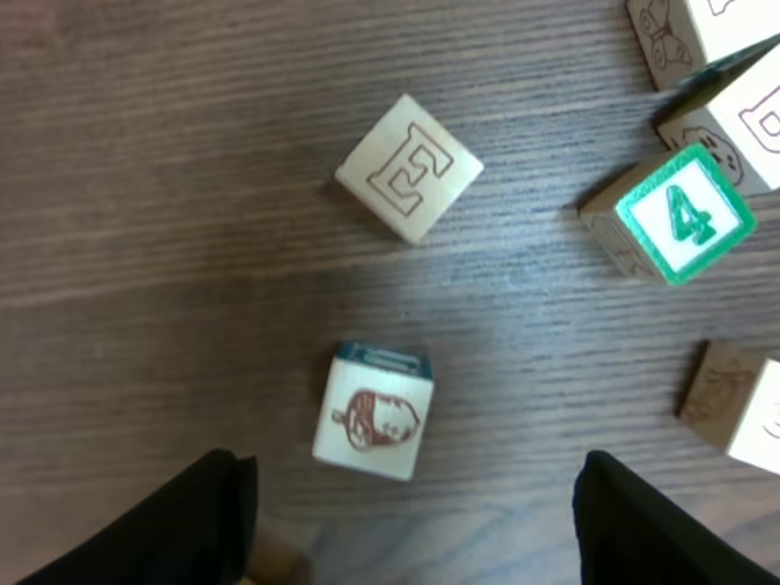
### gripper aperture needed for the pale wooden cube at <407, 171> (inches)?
1.2

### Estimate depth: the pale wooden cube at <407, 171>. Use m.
0.145

